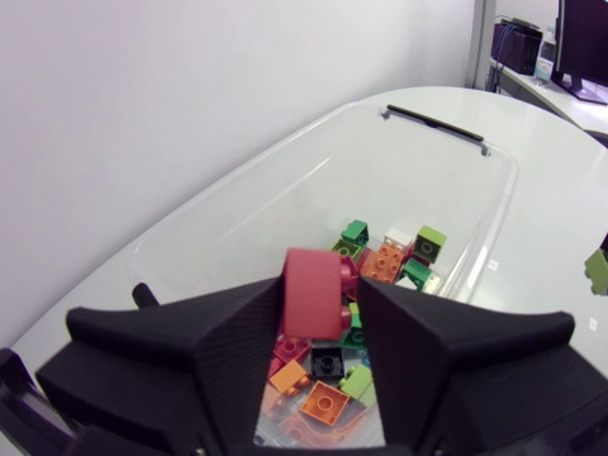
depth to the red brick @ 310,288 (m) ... 0.096
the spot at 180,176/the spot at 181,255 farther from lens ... spot at 180,176
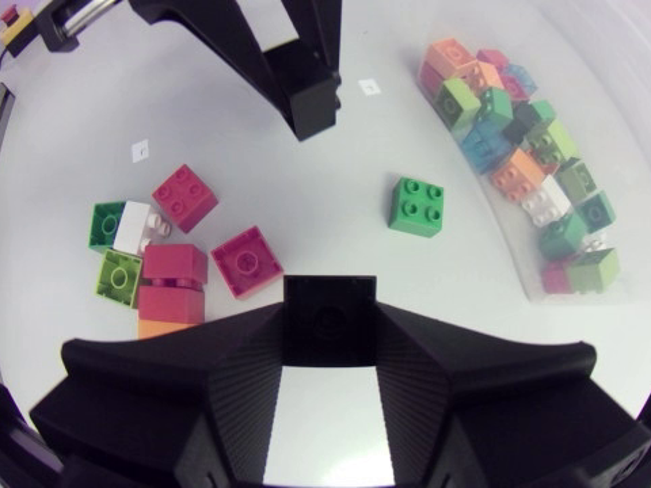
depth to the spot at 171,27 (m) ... 0.248
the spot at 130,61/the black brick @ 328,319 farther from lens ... spot at 130,61
